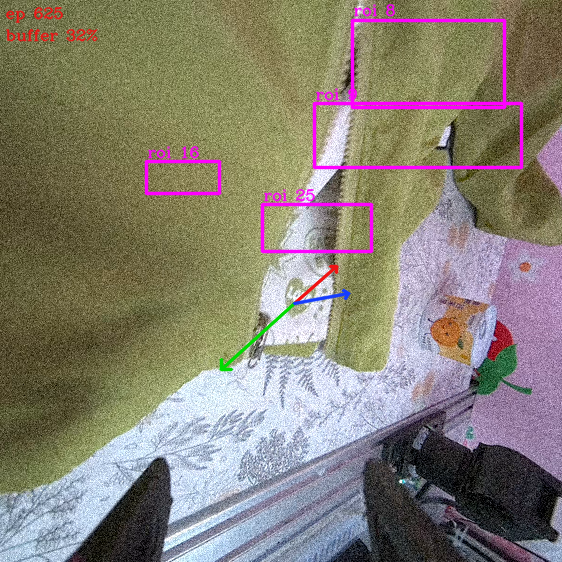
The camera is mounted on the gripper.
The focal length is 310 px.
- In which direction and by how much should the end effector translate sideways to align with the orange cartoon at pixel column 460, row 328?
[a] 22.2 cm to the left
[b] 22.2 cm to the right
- [b] 22.2 cm to the right
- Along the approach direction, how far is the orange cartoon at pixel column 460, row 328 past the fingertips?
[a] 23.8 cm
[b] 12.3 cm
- [a] 23.8 cm
